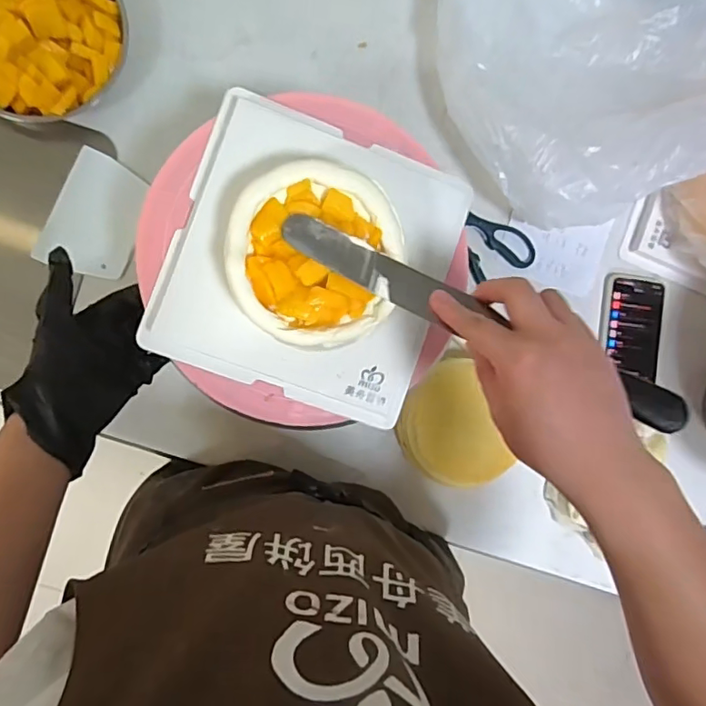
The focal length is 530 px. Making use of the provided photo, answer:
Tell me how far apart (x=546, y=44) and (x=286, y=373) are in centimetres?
50.6

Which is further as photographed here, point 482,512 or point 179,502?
point 482,512

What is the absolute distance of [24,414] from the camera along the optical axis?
40.6 centimetres

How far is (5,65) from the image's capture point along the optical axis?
19.85 inches

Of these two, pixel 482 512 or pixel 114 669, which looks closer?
pixel 114 669

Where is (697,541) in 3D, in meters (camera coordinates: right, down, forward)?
(0.205, 0.111, 0.331)

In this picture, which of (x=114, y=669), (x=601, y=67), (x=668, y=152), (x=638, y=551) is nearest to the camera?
(x=114, y=669)

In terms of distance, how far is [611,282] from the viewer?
26.76 inches

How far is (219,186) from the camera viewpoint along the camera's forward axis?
441mm

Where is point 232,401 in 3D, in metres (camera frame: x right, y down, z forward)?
(-0.108, 0.041, 0.475)

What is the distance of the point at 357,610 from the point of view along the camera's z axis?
0.32 metres

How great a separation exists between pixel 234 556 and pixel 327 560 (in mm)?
61

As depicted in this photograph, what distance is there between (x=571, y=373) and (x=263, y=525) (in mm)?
227

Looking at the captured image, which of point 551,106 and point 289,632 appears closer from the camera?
point 289,632

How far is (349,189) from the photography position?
1.384 ft

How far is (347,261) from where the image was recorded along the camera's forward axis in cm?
41.5

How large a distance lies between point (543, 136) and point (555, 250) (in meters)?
0.17

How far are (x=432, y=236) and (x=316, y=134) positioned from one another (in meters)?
0.14

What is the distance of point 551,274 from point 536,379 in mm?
384

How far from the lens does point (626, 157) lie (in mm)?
544

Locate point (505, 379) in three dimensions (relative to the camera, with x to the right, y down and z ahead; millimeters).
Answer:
(98, 16, 348)

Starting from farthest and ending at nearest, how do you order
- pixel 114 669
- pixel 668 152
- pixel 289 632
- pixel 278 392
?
pixel 668 152 > pixel 278 392 > pixel 289 632 > pixel 114 669

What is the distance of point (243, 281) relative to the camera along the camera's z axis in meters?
0.41
